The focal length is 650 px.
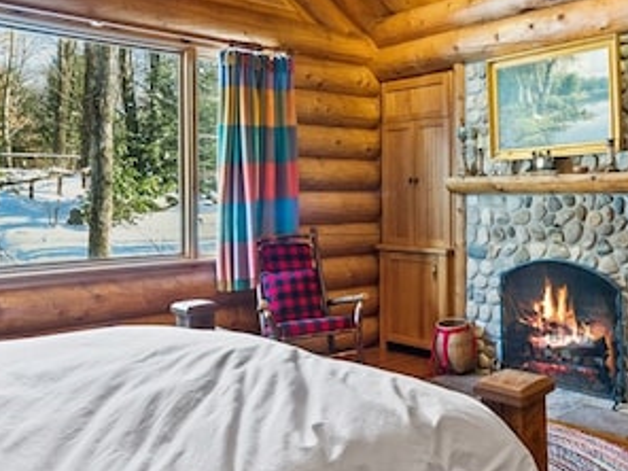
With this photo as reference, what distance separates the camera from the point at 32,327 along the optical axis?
160 inches

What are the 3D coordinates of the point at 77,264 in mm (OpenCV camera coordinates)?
(-1394, 162, 4301)

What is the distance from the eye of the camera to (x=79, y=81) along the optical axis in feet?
14.2

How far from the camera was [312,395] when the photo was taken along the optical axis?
1.63m

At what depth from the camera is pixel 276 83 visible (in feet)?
15.8

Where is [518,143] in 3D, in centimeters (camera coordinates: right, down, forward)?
(144, -65, 434)

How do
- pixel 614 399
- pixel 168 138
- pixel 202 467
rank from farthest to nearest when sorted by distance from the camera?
pixel 168 138 > pixel 614 399 > pixel 202 467

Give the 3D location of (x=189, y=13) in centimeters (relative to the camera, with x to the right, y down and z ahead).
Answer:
(-80, -150, 453)

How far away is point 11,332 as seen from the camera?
4018 mm

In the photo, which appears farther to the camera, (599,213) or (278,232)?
(278,232)

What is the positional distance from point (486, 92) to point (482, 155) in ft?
1.56

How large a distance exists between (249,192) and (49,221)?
1210 millimetres

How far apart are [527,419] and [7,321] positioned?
324 cm

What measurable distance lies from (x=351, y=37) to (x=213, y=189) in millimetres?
1700

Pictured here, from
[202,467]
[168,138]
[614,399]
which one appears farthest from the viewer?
[168,138]

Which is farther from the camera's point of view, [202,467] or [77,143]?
[77,143]

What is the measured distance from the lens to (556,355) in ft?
14.0

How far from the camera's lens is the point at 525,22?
415 cm

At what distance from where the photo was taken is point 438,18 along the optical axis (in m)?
4.74

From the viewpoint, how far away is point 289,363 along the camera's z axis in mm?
1878

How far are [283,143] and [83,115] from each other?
4.25ft

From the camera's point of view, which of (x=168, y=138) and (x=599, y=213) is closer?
(x=599, y=213)

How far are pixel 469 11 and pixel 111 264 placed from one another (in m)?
2.96
